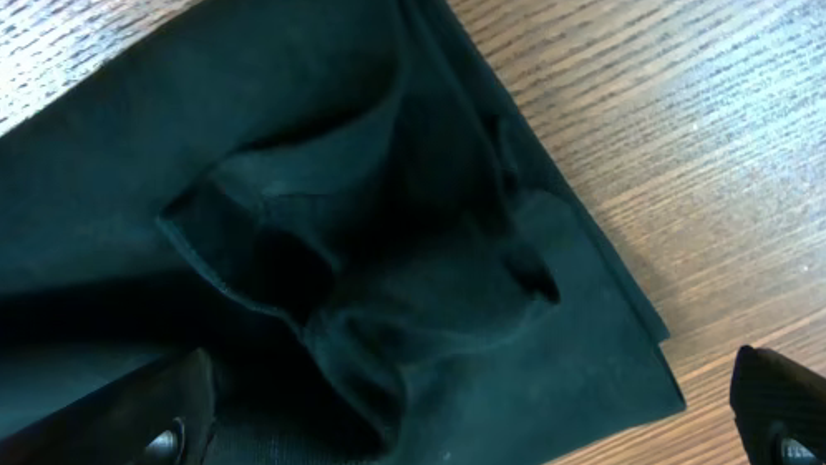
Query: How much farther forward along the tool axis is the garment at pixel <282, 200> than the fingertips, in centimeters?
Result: 4.5 cm or so.
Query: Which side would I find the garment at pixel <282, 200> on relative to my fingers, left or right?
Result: Left, I think.
